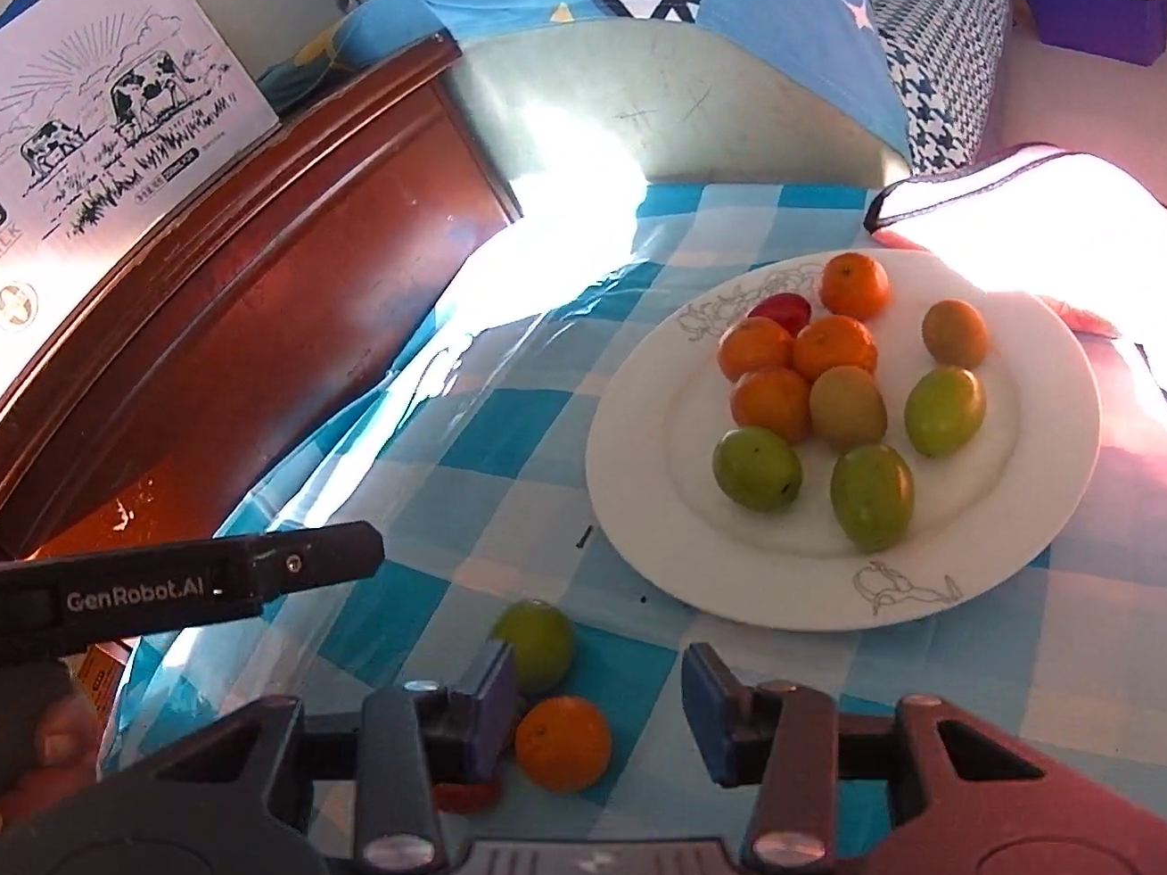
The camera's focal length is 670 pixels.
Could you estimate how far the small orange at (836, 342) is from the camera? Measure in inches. 9.2in
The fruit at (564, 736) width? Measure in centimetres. 2.9cm
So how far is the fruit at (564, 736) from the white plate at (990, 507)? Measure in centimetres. 15.1cm
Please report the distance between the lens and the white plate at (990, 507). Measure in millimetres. 183mm
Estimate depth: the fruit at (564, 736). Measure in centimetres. 18.9cm
